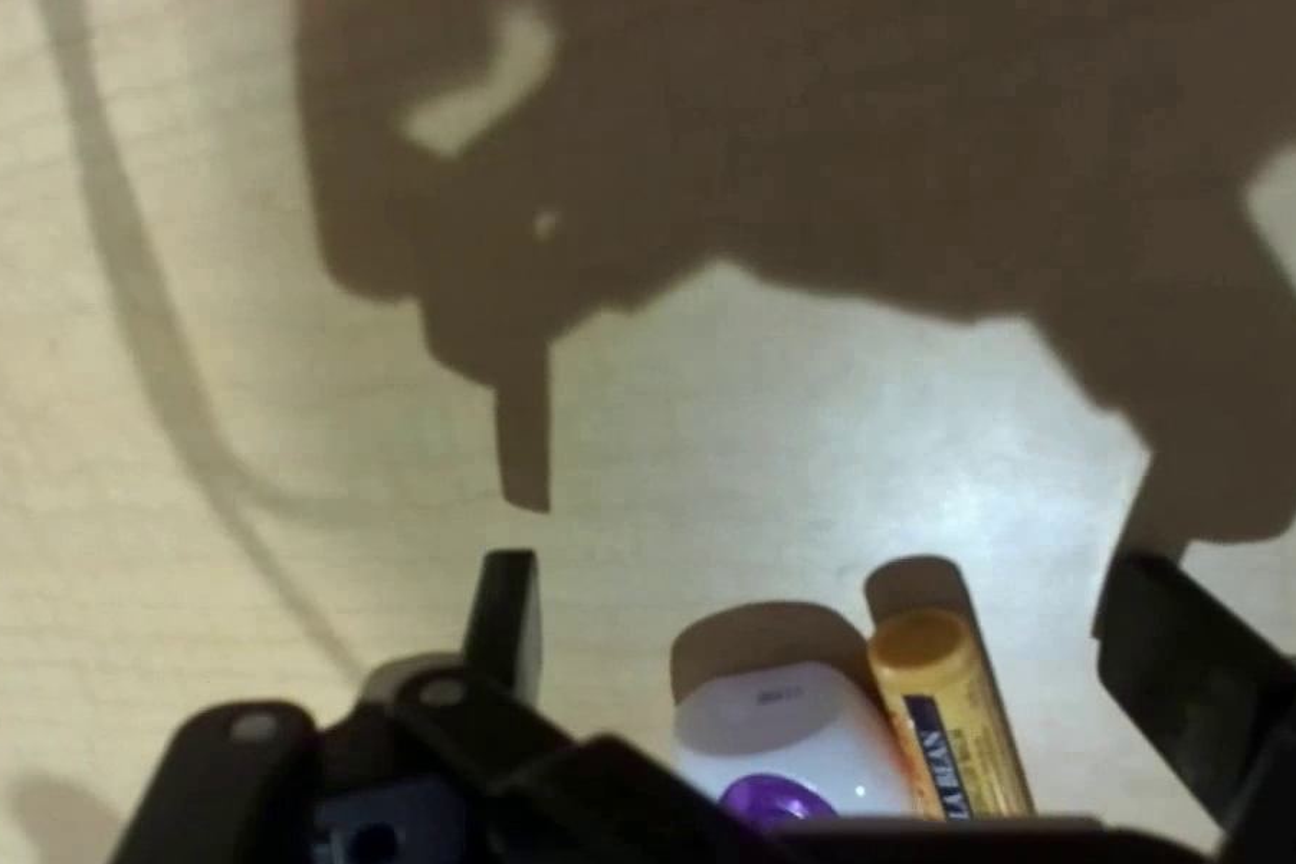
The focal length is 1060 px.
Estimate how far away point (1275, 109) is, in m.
0.12
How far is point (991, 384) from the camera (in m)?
0.15
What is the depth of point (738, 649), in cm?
17.9
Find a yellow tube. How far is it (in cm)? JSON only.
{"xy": [928, 664], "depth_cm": 15.5}
